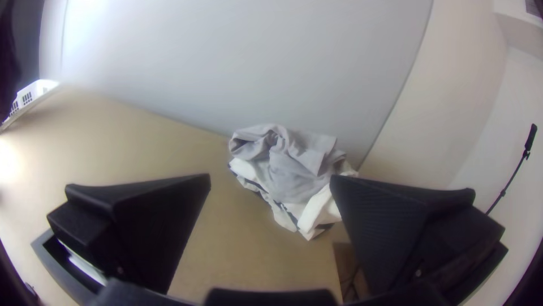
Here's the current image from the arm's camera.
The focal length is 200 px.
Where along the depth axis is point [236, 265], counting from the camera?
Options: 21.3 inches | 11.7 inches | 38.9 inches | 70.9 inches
11.7 inches
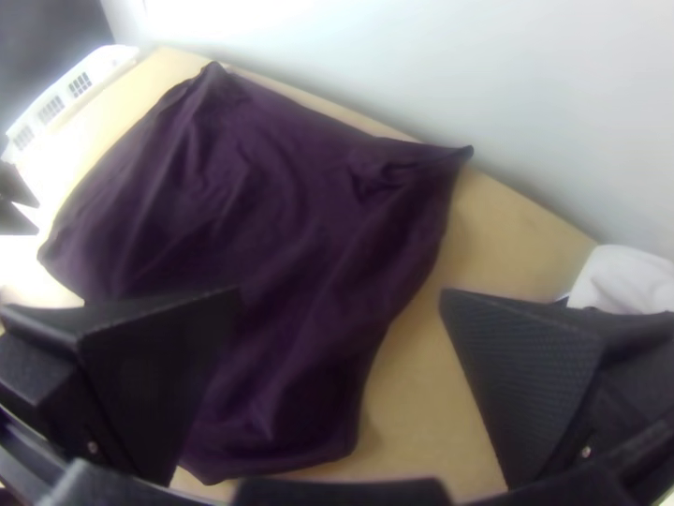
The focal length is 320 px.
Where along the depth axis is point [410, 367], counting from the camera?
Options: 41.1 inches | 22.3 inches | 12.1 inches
12.1 inches
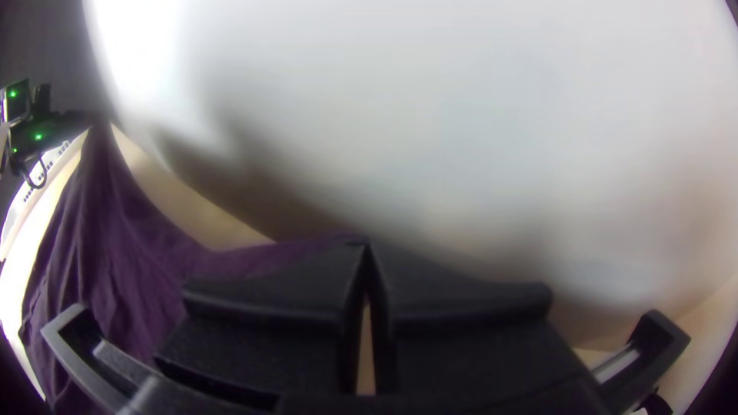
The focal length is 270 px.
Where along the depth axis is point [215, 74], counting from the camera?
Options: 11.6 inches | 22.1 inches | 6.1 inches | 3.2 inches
11.6 inches
